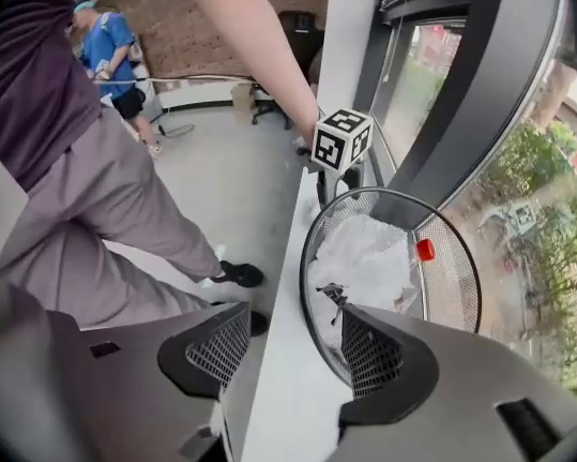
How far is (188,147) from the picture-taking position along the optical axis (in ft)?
3.976

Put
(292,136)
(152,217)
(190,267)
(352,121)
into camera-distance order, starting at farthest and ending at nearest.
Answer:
(292,136) > (190,267) > (152,217) > (352,121)

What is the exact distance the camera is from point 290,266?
43.1 centimetres

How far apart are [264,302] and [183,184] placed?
0.968 meters

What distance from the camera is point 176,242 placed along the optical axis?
1.316 ft

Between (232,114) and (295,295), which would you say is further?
(232,114)

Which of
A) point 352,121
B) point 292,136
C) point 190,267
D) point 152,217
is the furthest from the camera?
point 292,136

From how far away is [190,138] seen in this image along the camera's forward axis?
1274mm

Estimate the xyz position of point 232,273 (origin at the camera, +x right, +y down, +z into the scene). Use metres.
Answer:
(-0.243, 0.189, 0.678)

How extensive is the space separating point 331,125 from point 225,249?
0.779m

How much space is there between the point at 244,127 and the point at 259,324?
161.7 centimetres

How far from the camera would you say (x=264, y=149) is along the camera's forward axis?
4.003 ft

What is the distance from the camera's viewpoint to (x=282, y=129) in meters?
1.373

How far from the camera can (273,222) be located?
91.9 cm

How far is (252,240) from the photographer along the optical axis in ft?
2.814

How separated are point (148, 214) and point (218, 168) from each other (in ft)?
3.076

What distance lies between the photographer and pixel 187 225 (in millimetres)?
441

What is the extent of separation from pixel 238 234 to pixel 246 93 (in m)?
1.557

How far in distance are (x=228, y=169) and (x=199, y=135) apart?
65.4cm

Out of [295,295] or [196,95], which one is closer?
[295,295]

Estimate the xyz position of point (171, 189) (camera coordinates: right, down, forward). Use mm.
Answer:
(-834, -297, 989)

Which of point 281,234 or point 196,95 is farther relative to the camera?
point 196,95

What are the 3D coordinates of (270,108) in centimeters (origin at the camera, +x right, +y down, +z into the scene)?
(-18.4, -125.9, 142.8)
